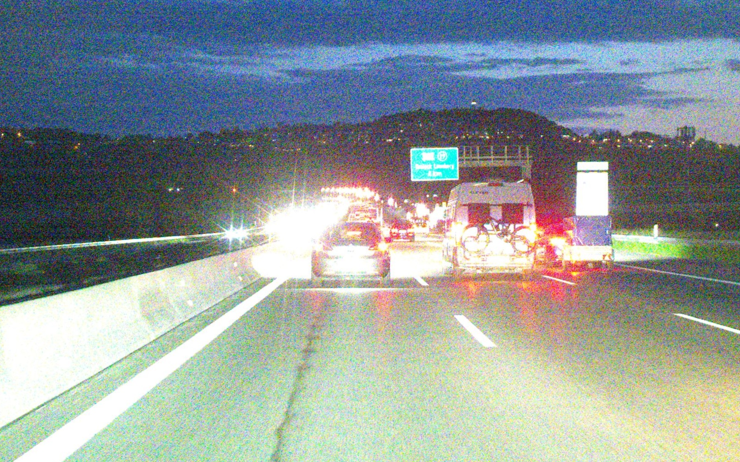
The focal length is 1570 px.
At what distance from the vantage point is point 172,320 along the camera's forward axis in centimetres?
2074

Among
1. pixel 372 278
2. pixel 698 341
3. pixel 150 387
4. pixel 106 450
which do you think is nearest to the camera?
pixel 106 450

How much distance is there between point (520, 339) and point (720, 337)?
2.64 meters

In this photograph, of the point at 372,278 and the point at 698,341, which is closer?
the point at 698,341

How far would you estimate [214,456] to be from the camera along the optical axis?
1010 centimetres

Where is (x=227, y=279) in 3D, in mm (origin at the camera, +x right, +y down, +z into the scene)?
(-2716, 917, 29826)

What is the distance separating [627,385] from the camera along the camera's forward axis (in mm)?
14314

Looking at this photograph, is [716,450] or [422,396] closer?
[716,450]

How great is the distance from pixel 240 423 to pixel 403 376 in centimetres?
370

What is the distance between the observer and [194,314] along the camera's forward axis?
22.8m

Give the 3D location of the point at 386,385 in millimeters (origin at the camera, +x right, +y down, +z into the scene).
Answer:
(150, 1398, 14264)

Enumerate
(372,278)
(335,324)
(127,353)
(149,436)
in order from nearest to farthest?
(149,436) → (127,353) → (335,324) → (372,278)

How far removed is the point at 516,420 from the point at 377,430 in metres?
1.19

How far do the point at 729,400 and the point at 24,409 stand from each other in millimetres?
5716

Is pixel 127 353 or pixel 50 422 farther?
pixel 127 353

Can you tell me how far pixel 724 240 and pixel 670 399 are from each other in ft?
157

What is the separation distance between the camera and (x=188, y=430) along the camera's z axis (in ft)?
36.5

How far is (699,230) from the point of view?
2619 inches

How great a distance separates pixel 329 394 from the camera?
13607mm

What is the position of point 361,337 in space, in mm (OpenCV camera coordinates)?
(-106, 1348, 19936)

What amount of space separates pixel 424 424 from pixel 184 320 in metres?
10.3

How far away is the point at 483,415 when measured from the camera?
1211cm

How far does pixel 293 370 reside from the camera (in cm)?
1566
